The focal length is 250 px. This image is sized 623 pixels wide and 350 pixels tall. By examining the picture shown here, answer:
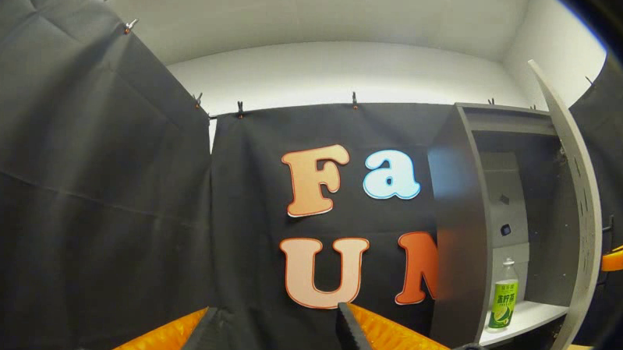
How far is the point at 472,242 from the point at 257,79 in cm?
198.2

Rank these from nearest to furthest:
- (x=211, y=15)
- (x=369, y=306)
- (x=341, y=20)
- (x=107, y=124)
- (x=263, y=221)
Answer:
(x=107, y=124), (x=369, y=306), (x=263, y=221), (x=211, y=15), (x=341, y=20)

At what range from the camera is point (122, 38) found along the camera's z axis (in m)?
0.496

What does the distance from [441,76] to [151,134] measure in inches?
88.60

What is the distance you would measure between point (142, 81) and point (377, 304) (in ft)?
3.990

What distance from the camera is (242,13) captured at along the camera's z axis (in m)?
1.638

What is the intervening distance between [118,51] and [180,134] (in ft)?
1.479

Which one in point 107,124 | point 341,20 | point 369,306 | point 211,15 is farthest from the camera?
point 341,20

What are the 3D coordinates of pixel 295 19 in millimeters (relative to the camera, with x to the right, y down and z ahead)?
(-75, -1551, 1778)

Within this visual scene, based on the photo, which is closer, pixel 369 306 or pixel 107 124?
pixel 107 124

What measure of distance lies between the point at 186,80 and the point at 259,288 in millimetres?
2137

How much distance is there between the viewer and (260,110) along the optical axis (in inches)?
48.76

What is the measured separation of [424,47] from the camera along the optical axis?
80.53 inches

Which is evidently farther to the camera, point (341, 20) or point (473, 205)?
point (341, 20)

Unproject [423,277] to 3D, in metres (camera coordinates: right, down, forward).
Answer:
(0.443, 0.427, 0.808)

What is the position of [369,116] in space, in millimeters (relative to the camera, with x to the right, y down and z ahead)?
(286, -325, 1171)

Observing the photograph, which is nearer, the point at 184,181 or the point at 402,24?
the point at 184,181

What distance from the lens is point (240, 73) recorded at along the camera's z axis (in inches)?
77.47

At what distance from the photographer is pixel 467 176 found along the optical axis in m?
0.522

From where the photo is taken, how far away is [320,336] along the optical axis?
78.5cm

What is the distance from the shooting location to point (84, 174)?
0.394 meters

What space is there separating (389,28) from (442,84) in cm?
74.4

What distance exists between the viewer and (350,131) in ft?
3.734
